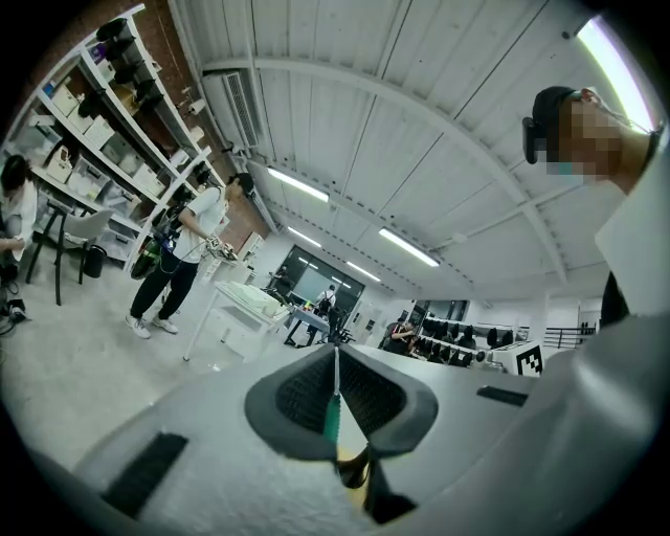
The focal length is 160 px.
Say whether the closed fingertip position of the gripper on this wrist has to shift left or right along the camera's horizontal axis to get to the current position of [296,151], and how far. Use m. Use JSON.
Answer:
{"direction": "left", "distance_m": 0.666}

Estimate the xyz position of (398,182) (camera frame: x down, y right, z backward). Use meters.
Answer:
(-1.190, 0.890, -1.993)

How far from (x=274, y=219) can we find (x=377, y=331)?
5.581m

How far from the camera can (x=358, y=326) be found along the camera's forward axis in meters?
5.652

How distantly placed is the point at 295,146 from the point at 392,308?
226.06 inches

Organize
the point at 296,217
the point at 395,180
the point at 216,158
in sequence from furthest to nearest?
the point at 296,217, the point at 216,158, the point at 395,180

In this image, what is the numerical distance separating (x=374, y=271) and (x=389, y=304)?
162.5 centimetres

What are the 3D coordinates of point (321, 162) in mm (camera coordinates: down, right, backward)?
(-1733, -218, -2349)

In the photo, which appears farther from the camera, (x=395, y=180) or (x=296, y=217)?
(x=296, y=217)

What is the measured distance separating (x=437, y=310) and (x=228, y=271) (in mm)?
7889

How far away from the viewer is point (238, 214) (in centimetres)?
396.5

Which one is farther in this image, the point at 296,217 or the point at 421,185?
the point at 296,217

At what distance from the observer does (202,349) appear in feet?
4.296

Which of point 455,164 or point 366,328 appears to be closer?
point 455,164

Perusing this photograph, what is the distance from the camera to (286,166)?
2.850 metres

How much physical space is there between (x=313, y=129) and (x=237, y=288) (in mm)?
2251

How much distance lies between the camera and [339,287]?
5.447 metres

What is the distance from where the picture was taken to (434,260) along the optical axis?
2460 mm

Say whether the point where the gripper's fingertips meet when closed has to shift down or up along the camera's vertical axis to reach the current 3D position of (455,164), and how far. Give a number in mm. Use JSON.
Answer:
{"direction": "up", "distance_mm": 1170}

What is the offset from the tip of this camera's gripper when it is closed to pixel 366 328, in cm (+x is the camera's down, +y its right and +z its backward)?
(224.6, 118.5, -555.0)

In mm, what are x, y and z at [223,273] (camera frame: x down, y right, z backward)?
(190, -3124, -3910)

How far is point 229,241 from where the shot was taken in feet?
13.795

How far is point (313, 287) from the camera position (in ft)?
17.708

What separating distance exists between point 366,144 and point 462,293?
13.345ft

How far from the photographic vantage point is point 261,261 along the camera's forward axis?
5.317 meters

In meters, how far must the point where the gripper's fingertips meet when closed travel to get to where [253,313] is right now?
1.245

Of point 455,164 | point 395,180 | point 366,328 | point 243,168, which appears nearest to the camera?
point 455,164
